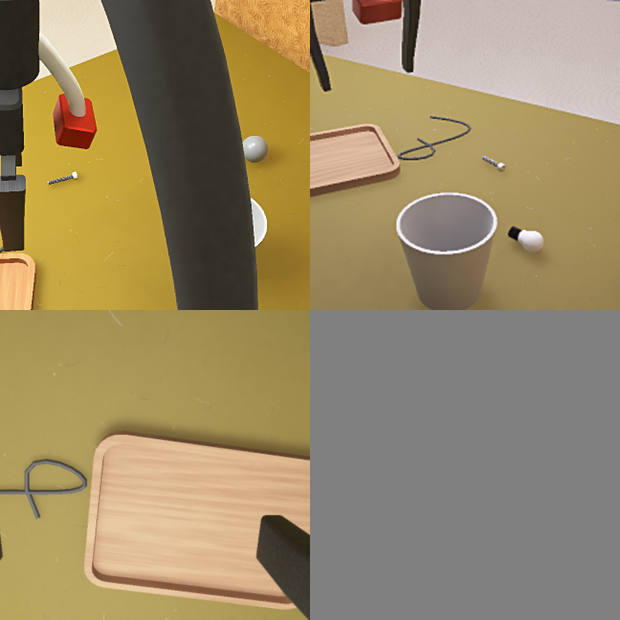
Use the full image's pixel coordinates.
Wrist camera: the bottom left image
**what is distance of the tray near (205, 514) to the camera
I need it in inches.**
10.7 inches.

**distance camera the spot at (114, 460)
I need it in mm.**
Around 245 millimetres.

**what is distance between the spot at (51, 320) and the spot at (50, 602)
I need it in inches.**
About 11.4 inches.

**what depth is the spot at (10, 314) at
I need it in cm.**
Close to 20.1 centimetres.

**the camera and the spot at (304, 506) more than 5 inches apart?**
yes

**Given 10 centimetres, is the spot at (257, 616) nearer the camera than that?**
no

